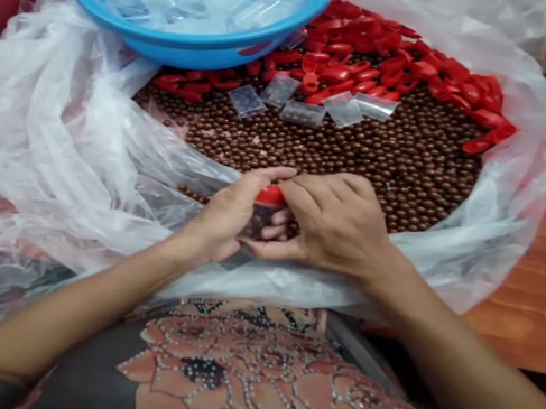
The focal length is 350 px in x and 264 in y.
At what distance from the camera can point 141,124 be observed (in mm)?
360

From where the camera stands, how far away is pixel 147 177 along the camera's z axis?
368 mm

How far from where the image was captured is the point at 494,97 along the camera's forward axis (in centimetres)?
48.7

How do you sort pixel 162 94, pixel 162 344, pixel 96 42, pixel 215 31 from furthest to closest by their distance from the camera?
1. pixel 162 94
2. pixel 215 31
3. pixel 96 42
4. pixel 162 344

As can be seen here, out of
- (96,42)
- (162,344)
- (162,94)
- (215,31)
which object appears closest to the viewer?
(162,344)

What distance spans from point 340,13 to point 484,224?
1.328 ft

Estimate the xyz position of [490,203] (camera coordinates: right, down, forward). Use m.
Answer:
(0.228, -0.008, 0.452)

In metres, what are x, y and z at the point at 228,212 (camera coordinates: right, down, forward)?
(-0.038, 0.008, 0.294)

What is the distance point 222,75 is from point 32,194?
311 mm

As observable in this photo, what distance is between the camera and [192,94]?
1.446 feet

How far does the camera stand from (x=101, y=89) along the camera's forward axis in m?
0.33

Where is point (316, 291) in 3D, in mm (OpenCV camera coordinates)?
(34, 101, 361)

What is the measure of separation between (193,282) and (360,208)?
0.570ft

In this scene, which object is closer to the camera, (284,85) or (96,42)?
(96,42)

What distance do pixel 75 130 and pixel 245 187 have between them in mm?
204

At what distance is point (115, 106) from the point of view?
0.34 m

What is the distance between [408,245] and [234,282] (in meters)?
0.19

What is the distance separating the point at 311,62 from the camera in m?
0.46

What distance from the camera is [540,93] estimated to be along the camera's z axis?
38.9 cm

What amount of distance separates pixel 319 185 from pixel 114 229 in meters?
0.21

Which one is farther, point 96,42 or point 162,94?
point 162,94

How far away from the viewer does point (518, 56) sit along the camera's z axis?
1.357ft
